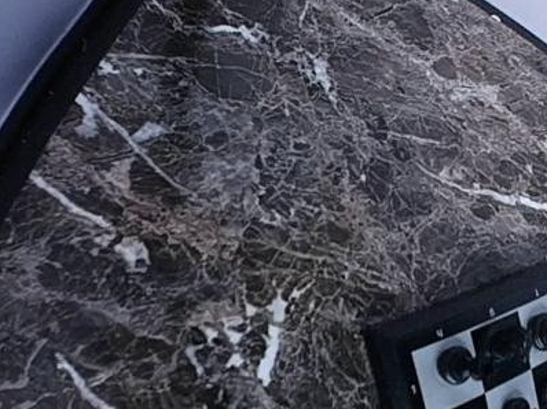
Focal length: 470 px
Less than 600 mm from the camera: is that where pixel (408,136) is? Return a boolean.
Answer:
True
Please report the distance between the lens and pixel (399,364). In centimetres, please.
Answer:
Depth: 19.2 cm.
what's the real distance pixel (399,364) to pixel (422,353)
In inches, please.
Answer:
It comes to 0.5 in.
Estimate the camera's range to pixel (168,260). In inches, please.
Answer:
Approximately 7.9 in.
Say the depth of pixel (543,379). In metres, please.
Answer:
Approximately 0.203 m.
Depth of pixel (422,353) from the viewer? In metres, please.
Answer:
Roughly 0.194 m.
